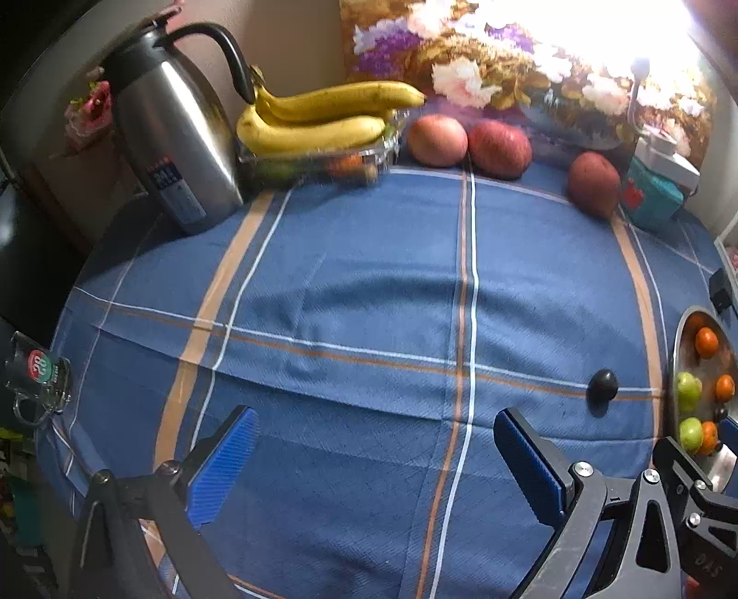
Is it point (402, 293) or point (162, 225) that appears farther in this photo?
point (162, 225)

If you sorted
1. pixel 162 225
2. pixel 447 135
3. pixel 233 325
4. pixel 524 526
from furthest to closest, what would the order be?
pixel 162 225, pixel 447 135, pixel 233 325, pixel 524 526

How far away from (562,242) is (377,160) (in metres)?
0.215

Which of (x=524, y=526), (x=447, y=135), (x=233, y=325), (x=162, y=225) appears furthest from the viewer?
(x=162, y=225)

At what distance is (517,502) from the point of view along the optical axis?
151 mm

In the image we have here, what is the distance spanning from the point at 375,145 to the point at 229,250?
184 mm

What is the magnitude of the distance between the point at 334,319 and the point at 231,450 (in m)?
0.145

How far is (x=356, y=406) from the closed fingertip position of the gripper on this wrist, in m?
0.065

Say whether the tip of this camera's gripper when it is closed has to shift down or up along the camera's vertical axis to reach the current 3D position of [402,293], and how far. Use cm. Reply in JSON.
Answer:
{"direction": "up", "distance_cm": 5.9}

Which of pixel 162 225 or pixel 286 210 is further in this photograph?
pixel 162 225

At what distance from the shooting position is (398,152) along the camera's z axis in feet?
0.975

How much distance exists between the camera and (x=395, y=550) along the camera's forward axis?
144mm

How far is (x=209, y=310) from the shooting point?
0.769 ft

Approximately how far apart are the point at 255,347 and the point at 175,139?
0.229m

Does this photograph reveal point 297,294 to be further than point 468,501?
Yes

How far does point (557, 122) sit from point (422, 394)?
0.384 metres

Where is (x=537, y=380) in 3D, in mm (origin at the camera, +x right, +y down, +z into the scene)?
(124, 43, 186)

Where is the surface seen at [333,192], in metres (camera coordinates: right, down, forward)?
(-0.044, -0.145, 0.286)

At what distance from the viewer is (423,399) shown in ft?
0.620

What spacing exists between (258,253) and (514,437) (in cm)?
26.3

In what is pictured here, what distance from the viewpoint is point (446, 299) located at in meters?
0.218

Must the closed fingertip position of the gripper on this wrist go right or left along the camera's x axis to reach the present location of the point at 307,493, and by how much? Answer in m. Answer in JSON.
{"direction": "left", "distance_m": 0.045}

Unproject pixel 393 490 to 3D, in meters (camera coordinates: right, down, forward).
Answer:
(0.013, 0.110, 0.164)

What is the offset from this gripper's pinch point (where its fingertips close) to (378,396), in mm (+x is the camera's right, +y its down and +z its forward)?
(4, 15, 62)

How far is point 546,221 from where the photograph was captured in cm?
24.9

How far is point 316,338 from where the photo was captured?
21.5cm

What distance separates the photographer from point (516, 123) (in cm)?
26.9
